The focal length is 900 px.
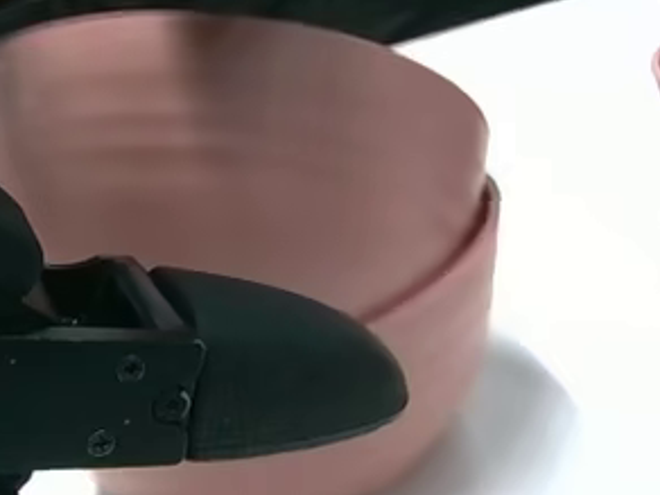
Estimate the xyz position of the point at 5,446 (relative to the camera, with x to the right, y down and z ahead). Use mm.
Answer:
(-35, 22, 95)

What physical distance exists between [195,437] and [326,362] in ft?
0.07

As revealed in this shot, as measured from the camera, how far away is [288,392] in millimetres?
117

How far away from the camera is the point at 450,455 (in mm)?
216

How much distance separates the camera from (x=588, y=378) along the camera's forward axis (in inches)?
9.16

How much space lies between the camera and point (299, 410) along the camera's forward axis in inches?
4.67

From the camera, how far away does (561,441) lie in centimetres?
21.4

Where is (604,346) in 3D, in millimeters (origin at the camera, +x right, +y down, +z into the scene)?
(69, 25, 243)

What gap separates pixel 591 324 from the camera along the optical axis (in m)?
0.25

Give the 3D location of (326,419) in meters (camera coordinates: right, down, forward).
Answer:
(-0.001, 0.023, 0.122)

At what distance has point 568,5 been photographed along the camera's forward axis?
1.888 ft

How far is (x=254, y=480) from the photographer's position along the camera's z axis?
18.2cm

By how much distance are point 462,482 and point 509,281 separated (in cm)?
8.9

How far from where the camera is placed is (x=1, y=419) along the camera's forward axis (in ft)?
0.31

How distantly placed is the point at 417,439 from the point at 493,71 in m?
0.32
